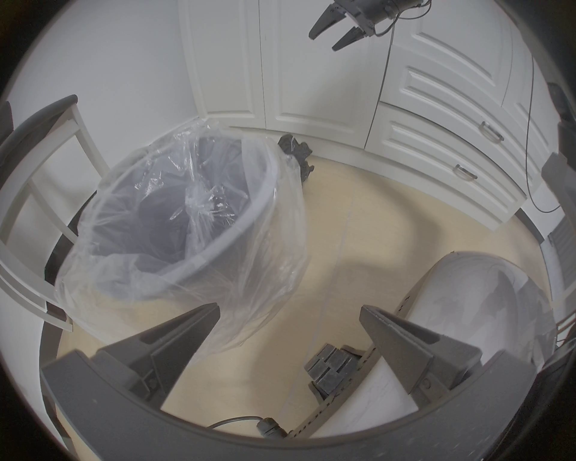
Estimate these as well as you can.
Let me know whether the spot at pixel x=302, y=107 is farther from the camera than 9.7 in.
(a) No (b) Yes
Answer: (b) Yes
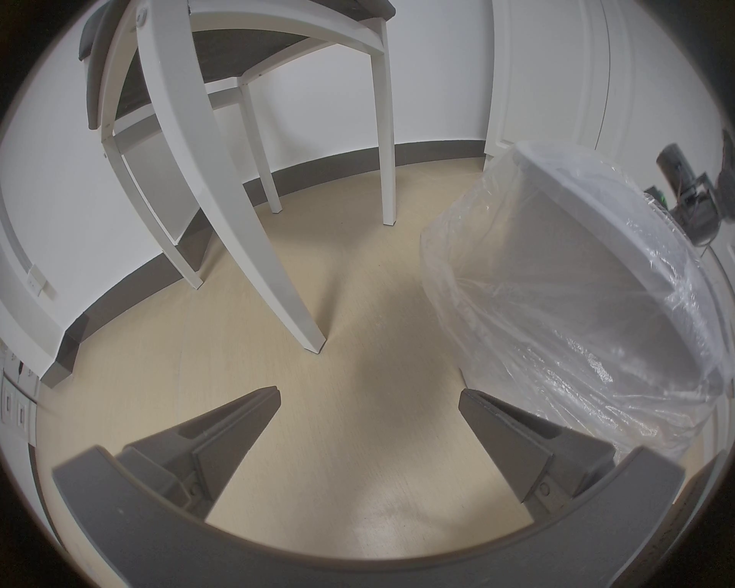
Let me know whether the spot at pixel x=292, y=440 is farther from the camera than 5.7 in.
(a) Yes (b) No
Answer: (a) Yes
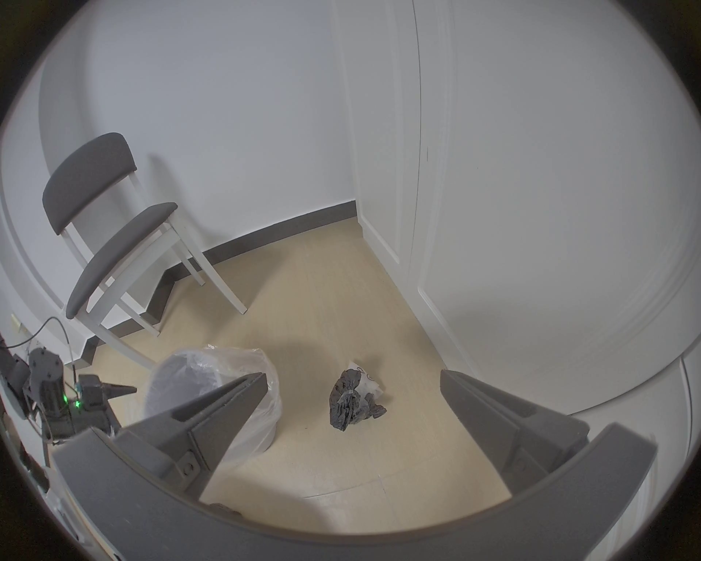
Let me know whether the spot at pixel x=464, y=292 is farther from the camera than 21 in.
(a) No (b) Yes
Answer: (a) No
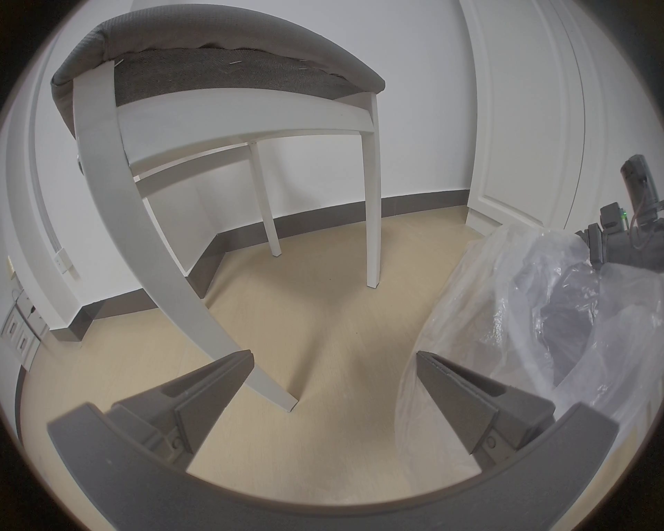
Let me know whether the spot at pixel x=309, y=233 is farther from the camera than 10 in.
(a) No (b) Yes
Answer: (b) Yes
